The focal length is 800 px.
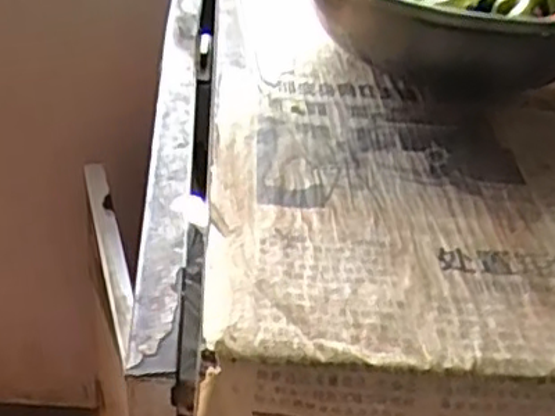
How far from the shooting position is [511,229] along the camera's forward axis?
0.896 ft

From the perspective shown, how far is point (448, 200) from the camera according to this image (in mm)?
282

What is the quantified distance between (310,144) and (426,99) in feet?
0.20

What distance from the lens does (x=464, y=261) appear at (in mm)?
258

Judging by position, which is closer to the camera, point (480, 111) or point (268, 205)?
point (268, 205)

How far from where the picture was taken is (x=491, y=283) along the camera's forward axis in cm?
25.2

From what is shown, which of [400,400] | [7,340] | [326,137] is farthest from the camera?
[7,340]

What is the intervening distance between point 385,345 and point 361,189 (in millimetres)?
71

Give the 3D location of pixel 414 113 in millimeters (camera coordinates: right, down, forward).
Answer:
(55, -38, 326)

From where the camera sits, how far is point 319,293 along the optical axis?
23.8 centimetres

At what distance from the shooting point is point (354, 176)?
28.7cm

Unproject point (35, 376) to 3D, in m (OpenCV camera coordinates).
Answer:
(-0.292, 0.204, 0.949)

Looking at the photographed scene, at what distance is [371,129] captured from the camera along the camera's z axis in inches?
12.34

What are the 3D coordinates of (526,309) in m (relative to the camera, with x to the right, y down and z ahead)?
(0.074, 0.030, 0.245)

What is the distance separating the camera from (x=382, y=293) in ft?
0.79

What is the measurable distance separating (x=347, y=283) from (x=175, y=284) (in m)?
0.07

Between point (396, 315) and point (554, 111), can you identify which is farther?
point (554, 111)

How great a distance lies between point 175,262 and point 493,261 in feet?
0.37

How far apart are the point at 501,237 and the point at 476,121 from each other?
0.07 m

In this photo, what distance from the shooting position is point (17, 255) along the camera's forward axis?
0.85m

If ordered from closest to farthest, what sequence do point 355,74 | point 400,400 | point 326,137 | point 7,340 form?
point 400,400
point 326,137
point 355,74
point 7,340

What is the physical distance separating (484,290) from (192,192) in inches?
5.05
